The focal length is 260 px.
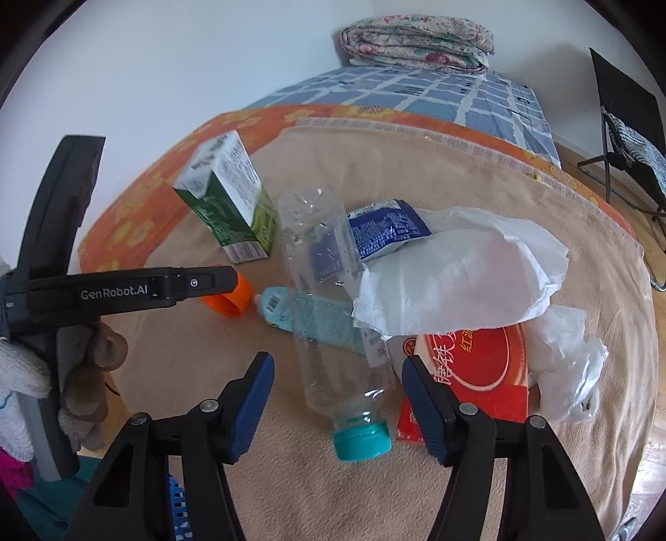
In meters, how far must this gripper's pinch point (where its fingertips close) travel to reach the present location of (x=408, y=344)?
0.060

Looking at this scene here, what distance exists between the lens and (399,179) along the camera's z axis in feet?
0.885

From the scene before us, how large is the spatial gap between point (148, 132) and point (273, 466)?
2.874 feet

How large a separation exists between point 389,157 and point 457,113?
380mm

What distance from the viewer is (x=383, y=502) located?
0.122 metres

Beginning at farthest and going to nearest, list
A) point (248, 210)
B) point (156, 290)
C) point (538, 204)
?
1. point (538, 204)
2. point (248, 210)
3. point (156, 290)

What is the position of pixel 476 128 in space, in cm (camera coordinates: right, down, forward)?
(30.2, -34.4, 40.8)

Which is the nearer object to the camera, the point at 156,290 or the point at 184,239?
the point at 156,290

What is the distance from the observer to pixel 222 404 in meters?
0.074

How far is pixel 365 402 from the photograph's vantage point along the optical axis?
0.407 ft

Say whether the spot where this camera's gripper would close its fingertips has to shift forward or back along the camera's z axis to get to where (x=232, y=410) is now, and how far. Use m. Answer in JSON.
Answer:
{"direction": "back", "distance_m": 0.058}

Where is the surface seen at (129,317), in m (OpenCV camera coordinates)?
(-0.252, 0.034, 0.238)

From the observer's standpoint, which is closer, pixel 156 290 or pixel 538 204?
pixel 156 290

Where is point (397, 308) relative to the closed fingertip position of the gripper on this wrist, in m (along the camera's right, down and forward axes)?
(0.032, -0.026, 0.008)

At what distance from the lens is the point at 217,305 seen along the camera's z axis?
0.671 feet

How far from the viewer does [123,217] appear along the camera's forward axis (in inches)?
16.38

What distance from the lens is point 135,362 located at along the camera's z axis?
204 mm

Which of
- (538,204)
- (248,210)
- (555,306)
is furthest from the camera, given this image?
(538,204)

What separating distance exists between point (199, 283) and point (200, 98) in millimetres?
854

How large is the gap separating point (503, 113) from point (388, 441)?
79.3cm

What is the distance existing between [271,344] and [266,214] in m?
0.122

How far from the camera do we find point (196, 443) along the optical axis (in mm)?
54

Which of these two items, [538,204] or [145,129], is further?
[145,129]

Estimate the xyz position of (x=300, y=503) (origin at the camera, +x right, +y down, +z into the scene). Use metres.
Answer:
(-0.024, 0.147, 0.129)

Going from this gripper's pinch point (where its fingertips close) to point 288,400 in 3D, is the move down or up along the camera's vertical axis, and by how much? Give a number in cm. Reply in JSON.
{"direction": "down", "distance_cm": 4.2}

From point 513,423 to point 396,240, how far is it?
0.157 metres

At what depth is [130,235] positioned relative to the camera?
35.5cm
